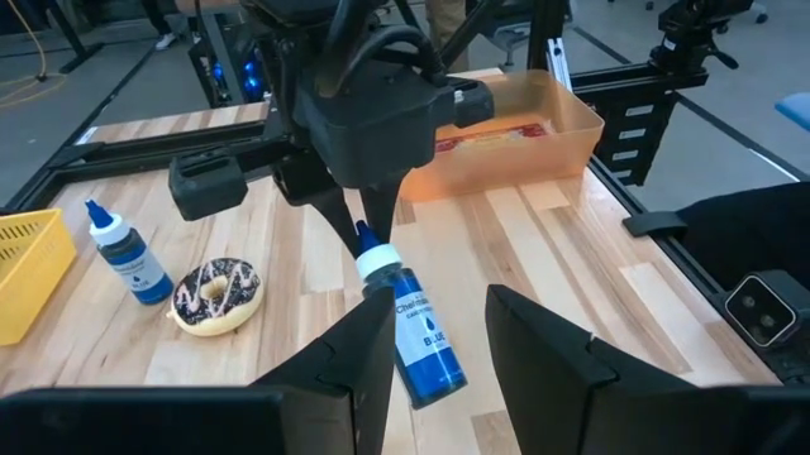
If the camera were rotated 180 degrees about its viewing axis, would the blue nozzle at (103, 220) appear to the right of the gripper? yes
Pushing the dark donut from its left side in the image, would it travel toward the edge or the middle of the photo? the middle
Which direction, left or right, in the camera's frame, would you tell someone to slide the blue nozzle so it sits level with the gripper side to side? right
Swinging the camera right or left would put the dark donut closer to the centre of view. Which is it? left
